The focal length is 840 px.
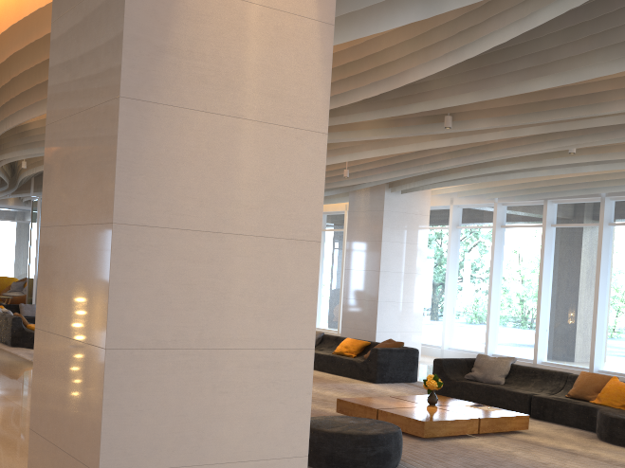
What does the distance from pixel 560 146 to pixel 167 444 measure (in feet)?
25.3

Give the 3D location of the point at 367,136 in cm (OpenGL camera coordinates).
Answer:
(70, 123, -1085)

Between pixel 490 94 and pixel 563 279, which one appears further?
pixel 563 279

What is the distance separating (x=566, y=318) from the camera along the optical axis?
54.0 feet

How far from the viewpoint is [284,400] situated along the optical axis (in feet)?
15.5

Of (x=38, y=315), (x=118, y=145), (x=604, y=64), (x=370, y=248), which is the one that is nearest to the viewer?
(x=118, y=145)

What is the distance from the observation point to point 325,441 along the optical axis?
23.1 feet

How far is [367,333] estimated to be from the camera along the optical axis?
17.4 metres

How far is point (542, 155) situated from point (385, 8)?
670 centimetres

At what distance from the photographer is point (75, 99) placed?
481 centimetres

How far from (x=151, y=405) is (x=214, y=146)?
140 cm

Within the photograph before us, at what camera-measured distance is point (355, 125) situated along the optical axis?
10930 mm

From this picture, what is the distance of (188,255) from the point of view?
4.42 m

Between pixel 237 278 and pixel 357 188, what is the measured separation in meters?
12.8

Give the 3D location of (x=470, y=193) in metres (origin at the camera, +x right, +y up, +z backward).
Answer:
(3.48, 0.88, -18.50)

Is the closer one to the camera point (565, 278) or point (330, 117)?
point (330, 117)

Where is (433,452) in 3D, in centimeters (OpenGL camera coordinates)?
(120, -215, -814)

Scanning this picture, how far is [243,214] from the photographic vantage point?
460 centimetres

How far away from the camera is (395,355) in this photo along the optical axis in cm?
1356

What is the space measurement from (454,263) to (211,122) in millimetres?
15214

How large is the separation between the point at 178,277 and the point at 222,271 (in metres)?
0.25

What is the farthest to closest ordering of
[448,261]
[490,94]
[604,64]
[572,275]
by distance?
[448,261] > [572,275] > [490,94] > [604,64]

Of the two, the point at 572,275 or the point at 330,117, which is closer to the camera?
the point at 330,117
